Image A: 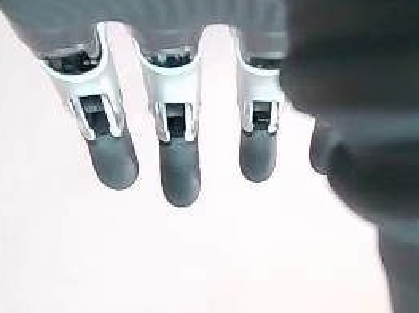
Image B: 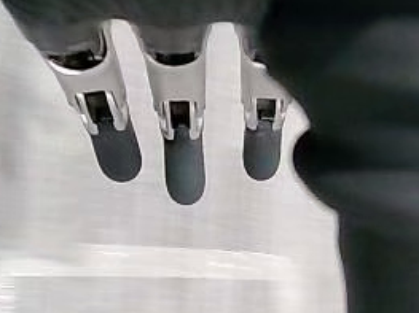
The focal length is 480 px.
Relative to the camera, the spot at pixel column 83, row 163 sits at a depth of 22 inches.
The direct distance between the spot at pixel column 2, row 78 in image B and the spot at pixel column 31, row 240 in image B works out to 7 inches.
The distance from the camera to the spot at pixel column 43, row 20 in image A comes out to 3 inches.
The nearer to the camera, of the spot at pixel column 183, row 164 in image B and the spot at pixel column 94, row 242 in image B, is the spot at pixel column 183, row 164 in image B.
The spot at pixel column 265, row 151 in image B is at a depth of 6 inches.
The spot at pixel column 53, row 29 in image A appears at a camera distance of 3 inches.
